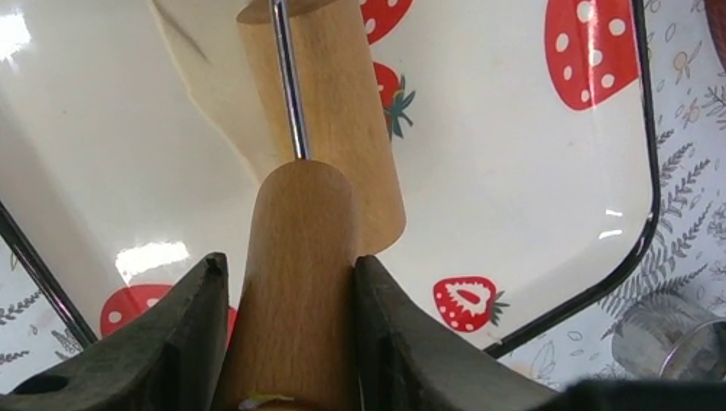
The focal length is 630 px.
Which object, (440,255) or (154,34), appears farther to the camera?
(440,255)

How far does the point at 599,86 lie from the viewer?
0.982 feet

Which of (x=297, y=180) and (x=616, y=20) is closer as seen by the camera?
(x=297, y=180)

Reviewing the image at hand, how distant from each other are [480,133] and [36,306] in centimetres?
19.9

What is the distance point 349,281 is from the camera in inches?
5.51

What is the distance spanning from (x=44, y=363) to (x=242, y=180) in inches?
4.37

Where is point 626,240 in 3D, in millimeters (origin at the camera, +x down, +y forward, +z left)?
(19, 353, -140)

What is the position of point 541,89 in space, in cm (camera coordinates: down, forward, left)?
(-5.2, 28.6, -7.8)

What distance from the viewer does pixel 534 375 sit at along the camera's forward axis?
0.37 metres

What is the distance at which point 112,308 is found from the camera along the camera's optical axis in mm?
239

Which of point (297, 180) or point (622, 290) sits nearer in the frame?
point (297, 180)

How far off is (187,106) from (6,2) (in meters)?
0.07

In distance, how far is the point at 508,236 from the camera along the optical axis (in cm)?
31.6

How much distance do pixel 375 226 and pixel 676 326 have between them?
0.23 m

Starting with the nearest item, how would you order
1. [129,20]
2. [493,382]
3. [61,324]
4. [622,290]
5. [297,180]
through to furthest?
[493,382] → [297,180] → [129,20] → [61,324] → [622,290]

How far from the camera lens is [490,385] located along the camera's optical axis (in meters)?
0.08

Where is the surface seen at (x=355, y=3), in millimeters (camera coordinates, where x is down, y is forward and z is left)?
(-65, 200, 3)

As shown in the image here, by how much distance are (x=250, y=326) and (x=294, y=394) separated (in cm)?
1.9

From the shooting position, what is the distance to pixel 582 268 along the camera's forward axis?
1.139ft

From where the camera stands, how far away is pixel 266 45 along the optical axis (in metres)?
0.20

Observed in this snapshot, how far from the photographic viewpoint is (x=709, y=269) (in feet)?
1.31

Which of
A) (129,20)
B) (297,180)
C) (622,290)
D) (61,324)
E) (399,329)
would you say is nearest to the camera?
(399,329)
